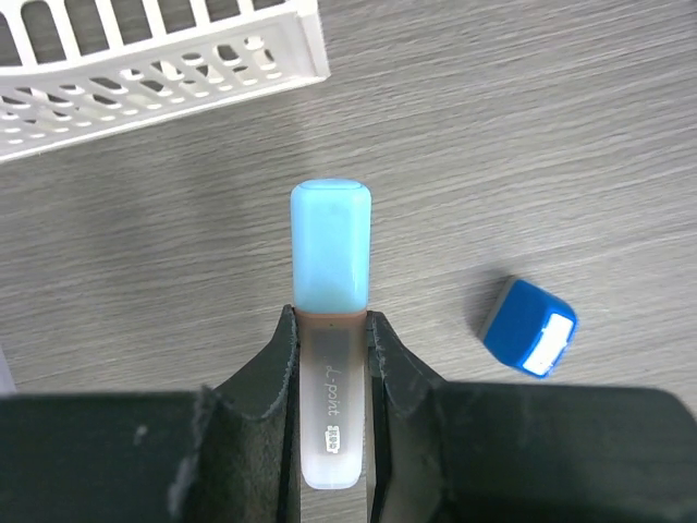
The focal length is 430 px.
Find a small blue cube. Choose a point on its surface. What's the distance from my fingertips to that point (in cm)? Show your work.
Where the fingertips would meet: pixel (339, 316), depth ≈ 14.9 cm
Small blue cube: pixel (528, 329), depth ≈ 20.1 cm
Forward = object depth − fingertip depth = 20.1 − 14.9 = 5.2 cm
Right of the fingertips ≈ 8.8 cm
Down from the fingertips ≈ 1.3 cm
Distance = √(forward² + right² + down²) = √(5.2² + 8.8² + 1.3²) = 10.3 cm
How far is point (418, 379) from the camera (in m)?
0.086
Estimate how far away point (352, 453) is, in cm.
15.8
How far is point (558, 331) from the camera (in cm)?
19.4
